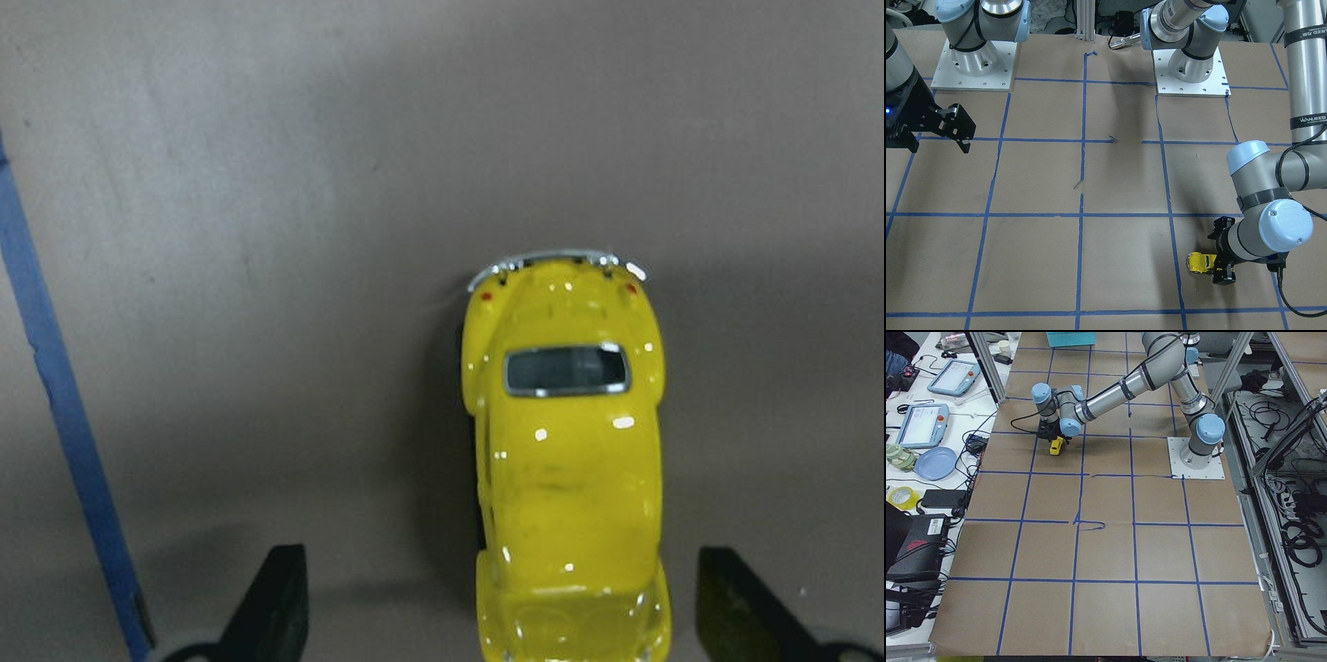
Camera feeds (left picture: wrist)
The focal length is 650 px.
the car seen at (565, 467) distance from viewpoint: 140 millimetres.
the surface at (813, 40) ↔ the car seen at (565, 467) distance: 114 millimetres.
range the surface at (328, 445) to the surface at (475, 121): 94 millimetres.
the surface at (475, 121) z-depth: 159 millimetres.
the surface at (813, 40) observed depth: 147 millimetres.
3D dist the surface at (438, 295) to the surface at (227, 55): 79 millimetres.
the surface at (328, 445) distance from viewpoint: 178 millimetres.
